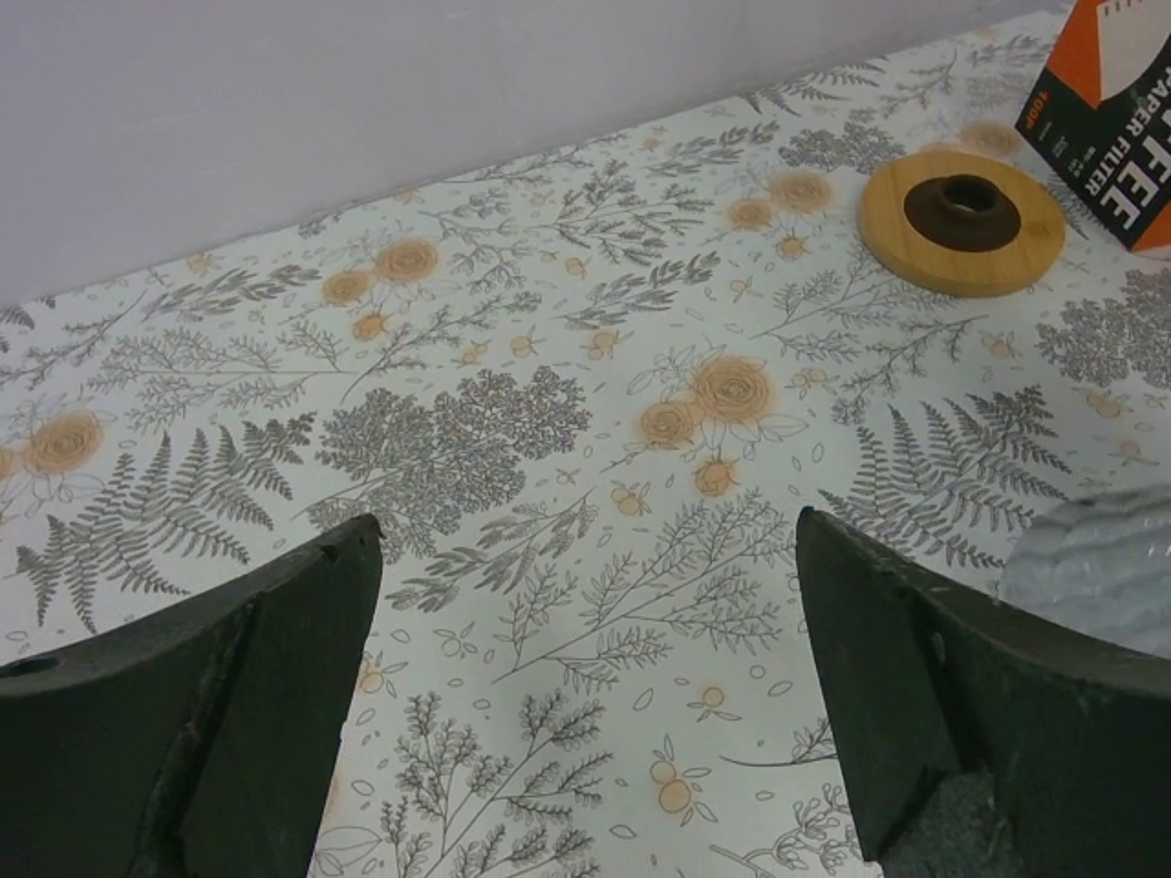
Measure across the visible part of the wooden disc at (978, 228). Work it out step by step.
Physical size ≈ 11.7 cm
Edges: (863, 199), (1060, 249)
Size in the image = √((1060 − 863)² + (249 − 199)²) = 203 px
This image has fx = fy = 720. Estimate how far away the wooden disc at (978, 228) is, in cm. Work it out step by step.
Distance = focal length × physical size ÷ size in the image = 720 × 11.7 ÷ 203 = 41.5 cm
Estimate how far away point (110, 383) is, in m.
0.410
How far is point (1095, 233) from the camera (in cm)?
44.1
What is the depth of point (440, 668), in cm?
31.4
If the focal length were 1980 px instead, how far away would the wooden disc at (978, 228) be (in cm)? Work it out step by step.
Distance = focal length × physical size ÷ size in the image = 1980 × 11.7 ÷ 203 = 114.1 cm
